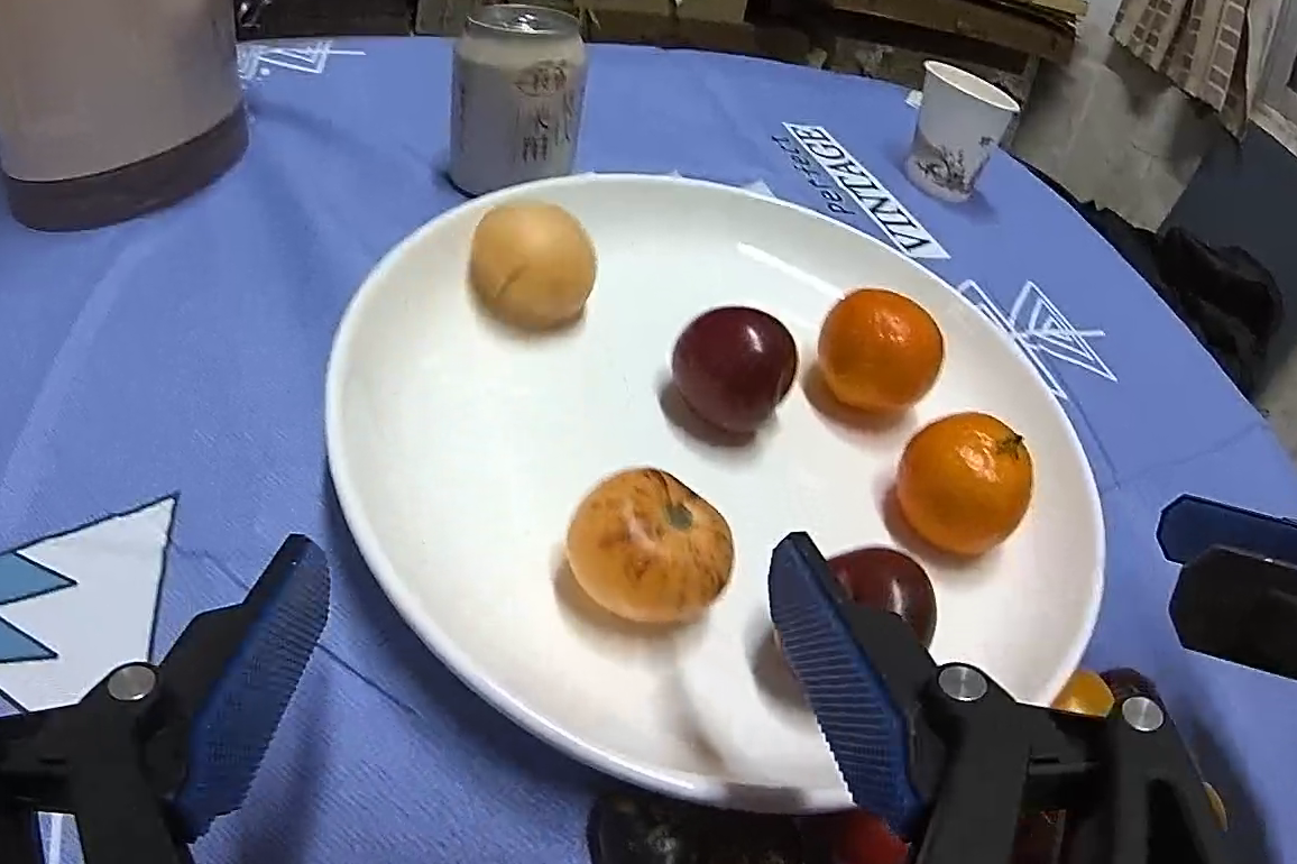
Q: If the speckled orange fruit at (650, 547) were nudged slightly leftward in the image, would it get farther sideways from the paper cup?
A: yes
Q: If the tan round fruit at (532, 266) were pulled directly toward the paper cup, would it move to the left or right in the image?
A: right
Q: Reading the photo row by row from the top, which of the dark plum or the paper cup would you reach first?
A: the paper cup
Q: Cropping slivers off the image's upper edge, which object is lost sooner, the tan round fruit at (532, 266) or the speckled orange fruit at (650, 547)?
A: the tan round fruit
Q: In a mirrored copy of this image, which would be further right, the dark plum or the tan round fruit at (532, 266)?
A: the tan round fruit
